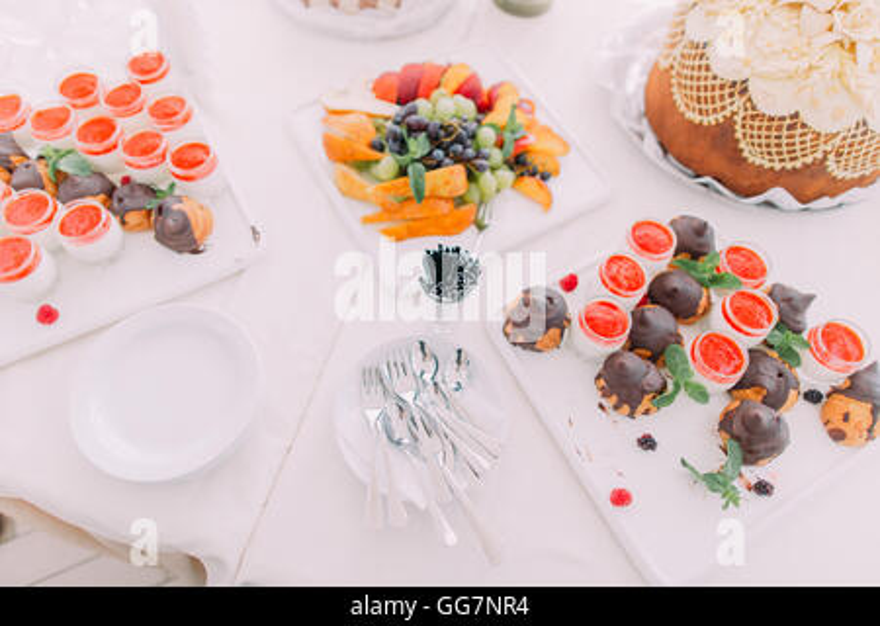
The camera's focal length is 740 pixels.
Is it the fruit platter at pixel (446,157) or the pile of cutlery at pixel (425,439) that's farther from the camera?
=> The fruit platter.
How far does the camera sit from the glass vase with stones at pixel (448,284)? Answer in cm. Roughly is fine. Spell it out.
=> Seventy centimetres.
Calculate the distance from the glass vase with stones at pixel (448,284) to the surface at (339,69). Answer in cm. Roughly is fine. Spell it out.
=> Forty-three centimetres.
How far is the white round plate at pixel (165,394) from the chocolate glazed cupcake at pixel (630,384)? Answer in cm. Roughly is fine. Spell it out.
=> Forty-three centimetres.
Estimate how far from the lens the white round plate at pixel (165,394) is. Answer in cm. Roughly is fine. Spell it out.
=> Seventy centimetres.
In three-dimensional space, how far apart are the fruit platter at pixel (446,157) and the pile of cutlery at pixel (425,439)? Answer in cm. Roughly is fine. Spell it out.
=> Thirty-four centimetres.
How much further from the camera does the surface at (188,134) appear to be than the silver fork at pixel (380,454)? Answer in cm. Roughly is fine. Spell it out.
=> Eighteen centimetres.
